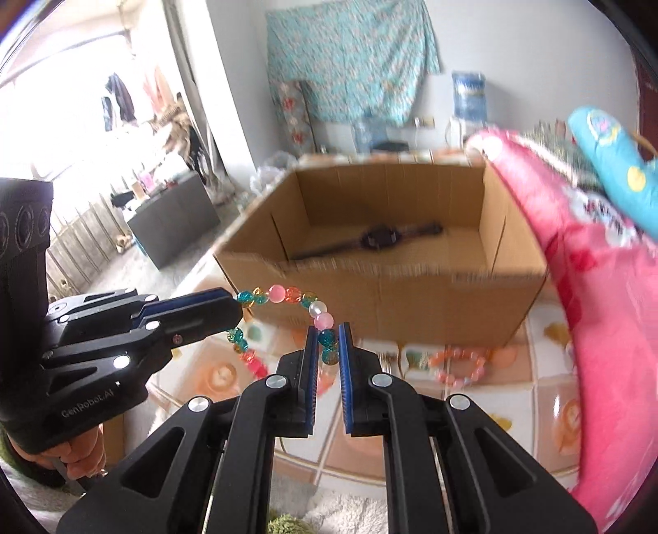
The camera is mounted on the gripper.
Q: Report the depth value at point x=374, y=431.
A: 2.6 in.
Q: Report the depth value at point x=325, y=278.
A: 8.0 in.
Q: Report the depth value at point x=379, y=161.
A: 13.6 in.
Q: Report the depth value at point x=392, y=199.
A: 14.7 in.
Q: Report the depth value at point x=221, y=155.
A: 64.8 in.
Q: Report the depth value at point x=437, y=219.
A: 14.3 in.
